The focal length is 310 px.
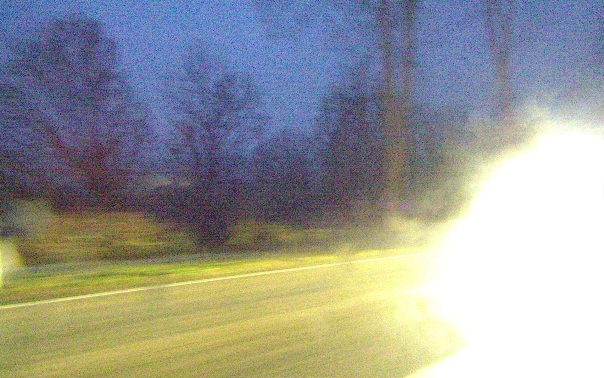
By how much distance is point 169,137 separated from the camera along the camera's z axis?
41630 millimetres

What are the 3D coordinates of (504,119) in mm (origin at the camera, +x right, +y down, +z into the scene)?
(11447, -3947, 17703)

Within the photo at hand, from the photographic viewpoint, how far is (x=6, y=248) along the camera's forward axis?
7.84 metres

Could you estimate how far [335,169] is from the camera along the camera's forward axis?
45637mm

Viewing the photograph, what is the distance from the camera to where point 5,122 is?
2697 cm

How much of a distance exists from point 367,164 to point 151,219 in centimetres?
4048

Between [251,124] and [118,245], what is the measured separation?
29.6 metres

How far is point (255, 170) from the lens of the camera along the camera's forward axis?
161 feet

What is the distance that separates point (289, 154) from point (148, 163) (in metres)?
20.4

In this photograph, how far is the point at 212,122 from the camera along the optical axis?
34895 millimetres

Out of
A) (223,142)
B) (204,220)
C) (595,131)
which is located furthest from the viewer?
(223,142)

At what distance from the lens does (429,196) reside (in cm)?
5154

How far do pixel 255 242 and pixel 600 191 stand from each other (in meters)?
11.1

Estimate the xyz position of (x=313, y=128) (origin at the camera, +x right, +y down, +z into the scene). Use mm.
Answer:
(1470, -9806, 50257)

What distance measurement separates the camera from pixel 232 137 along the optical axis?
1472 inches

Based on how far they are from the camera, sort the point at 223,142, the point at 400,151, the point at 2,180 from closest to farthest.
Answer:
1. the point at 400,151
2. the point at 2,180
3. the point at 223,142

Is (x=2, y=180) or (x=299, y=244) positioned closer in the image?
(x=299, y=244)

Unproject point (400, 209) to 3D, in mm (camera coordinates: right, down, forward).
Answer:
(4638, 829, 14861)

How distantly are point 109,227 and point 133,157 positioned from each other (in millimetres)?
36138

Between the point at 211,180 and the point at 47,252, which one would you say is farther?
the point at 211,180

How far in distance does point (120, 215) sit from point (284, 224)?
18.0ft

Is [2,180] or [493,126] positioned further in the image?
[2,180]

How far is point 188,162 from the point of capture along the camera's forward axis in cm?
3642
